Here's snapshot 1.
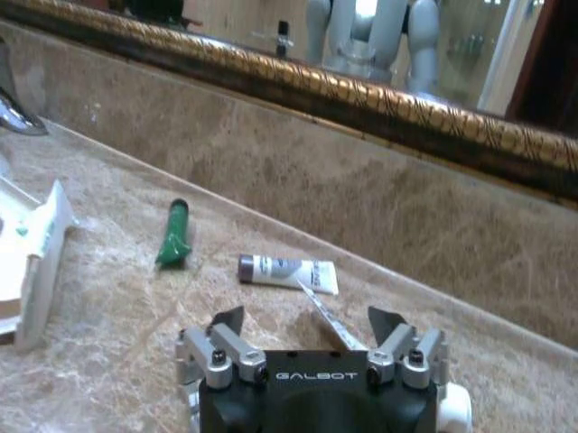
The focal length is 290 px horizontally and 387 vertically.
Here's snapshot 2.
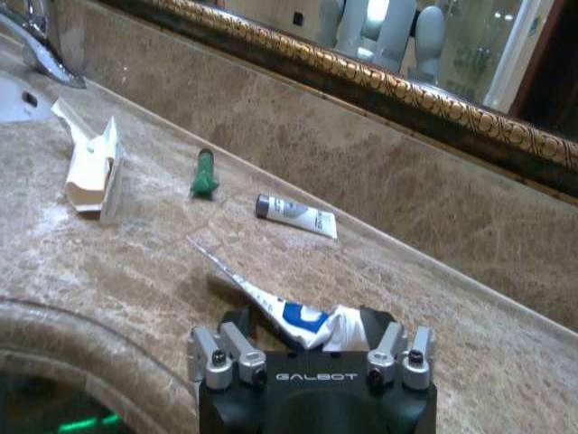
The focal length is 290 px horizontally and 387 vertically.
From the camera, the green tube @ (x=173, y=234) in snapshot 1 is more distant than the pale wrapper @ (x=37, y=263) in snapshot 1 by 12.2 cm.
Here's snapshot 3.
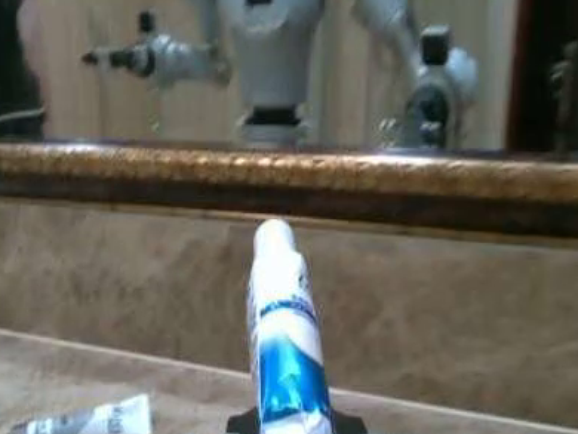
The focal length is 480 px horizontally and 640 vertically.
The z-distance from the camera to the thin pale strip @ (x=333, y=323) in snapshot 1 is 28.1 cm.
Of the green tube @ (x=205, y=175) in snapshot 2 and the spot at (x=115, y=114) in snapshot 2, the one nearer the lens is the green tube @ (x=205, y=175) in snapshot 2.
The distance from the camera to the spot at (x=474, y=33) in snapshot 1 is 238.7 cm.
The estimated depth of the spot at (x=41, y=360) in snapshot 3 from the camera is 52.6 cm.
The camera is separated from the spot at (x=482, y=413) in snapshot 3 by 43.9 cm.
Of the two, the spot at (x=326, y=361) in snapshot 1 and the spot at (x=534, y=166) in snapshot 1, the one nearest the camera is the spot at (x=326, y=361) in snapshot 1.
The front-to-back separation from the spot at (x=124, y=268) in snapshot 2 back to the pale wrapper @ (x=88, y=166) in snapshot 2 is 7.1 cm.
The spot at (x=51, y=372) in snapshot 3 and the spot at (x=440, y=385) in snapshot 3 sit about 40.4 cm from each other.
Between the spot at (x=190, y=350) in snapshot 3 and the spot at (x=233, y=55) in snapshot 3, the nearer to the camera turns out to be the spot at (x=190, y=350) in snapshot 3.
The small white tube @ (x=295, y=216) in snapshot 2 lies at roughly 38.9 cm from the camera.
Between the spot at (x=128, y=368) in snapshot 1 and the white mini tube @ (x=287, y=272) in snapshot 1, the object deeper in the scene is the white mini tube @ (x=287, y=272) in snapshot 1.
